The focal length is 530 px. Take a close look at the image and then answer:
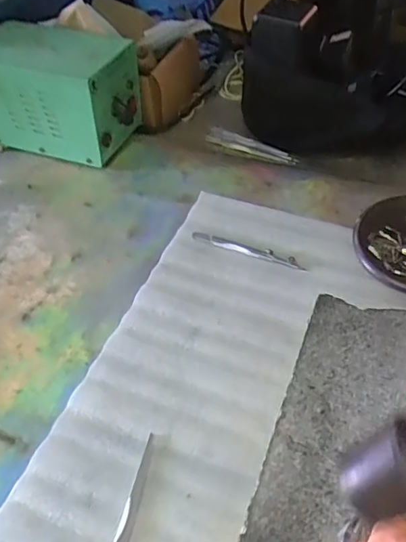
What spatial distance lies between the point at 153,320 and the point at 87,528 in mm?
162

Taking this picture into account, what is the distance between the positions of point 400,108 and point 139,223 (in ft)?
0.965

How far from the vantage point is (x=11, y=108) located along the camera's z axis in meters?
0.573

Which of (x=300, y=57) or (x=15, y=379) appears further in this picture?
(x=300, y=57)

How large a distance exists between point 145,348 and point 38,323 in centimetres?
10.0

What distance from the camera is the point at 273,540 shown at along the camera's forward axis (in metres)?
0.274

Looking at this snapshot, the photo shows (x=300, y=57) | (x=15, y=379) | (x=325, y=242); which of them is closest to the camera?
(x=15, y=379)

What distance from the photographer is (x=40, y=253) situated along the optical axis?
50.9 centimetres

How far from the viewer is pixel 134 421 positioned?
384 mm

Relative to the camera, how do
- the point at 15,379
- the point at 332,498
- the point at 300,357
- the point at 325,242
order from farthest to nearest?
the point at 325,242 > the point at 15,379 > the point at 300,357 > the point at 332,498

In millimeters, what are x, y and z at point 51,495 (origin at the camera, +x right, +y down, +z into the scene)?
(-100, 149, 357)

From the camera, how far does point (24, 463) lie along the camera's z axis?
376mm

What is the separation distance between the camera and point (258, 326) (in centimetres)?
42.6

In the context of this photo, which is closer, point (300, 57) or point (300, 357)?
point (300, 357)

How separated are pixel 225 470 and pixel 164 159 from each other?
34.6 centimetres

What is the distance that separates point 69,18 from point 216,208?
274 millimetres

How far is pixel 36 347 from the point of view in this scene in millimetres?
440

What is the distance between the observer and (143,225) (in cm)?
51.9

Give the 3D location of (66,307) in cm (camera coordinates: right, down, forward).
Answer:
(-11.7, 3.2, 46.5)

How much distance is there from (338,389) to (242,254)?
7.19 inches

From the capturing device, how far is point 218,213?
511 mm

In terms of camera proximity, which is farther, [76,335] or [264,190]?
[264,190]

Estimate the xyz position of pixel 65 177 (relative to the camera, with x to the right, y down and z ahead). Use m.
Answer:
(-0.146, -0.100, 0.579)
